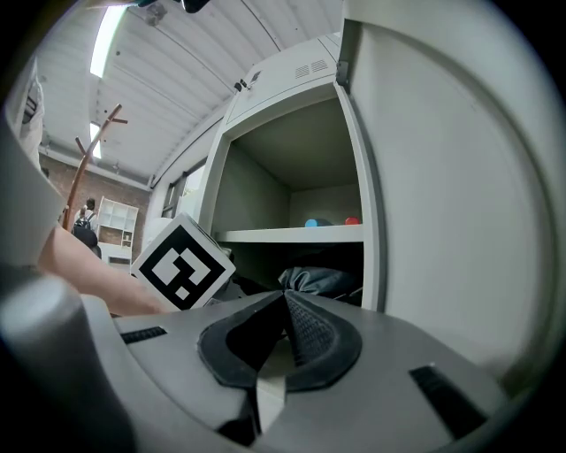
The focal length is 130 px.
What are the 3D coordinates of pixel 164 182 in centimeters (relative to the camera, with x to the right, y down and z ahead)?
(-310.1, -109.8, 269.9)

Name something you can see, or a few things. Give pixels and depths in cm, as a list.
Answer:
- umbrella [318,281]: 17.0 cm

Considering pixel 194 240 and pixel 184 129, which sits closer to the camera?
pixel 194 240

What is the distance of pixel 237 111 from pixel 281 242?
319mm

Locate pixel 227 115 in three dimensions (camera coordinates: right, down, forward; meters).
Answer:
(-0.145, -0.281, 0.271)

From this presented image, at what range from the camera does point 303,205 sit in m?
0.577

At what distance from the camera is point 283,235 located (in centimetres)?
19.3

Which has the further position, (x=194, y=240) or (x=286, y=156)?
(x=286, y=156)

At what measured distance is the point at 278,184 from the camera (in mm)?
512

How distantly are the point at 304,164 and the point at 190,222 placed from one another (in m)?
0.378

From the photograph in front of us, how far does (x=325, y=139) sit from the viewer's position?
28.1 cm

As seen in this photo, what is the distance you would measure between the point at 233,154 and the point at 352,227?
31.9cm

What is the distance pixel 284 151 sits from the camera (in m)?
0.336

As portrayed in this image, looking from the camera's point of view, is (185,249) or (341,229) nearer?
(185,249)

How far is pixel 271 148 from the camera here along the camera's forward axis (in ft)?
1.058

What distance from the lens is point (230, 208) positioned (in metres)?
0.302

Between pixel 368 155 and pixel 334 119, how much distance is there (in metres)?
0.195

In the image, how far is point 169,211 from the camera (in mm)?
2419
